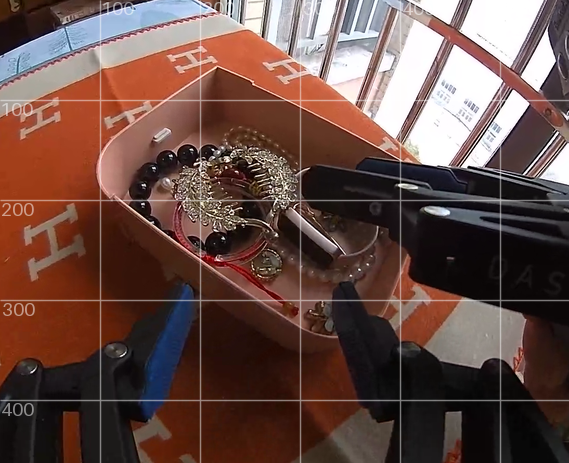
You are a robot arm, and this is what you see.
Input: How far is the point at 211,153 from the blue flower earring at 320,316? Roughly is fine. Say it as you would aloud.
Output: one hundred thirty millimetres
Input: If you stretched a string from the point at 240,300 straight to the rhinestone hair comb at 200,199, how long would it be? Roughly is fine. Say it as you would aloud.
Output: sixty-seven millimetres
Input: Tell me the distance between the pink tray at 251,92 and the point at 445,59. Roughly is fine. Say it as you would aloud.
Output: three hundred ninety-two millimetres
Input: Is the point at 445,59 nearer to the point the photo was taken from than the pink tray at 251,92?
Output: nope
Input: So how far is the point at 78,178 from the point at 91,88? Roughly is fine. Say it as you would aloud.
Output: one hundred twenty-one millimetres
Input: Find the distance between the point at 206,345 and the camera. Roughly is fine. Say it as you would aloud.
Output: one hundred sixty-two millimetres
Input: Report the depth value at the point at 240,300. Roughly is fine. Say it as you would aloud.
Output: one hundred forty-four millimetres
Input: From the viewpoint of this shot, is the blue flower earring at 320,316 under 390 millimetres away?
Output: yep
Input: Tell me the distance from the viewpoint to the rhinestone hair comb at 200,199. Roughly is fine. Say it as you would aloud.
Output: one hundred seventy-nine millimetres
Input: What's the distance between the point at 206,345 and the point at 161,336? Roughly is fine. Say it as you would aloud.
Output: eighty-five millimetres
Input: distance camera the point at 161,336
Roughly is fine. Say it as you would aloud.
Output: eighty-three millimetres
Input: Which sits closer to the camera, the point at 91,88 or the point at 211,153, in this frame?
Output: the point at 211,153
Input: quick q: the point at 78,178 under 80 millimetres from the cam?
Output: nope
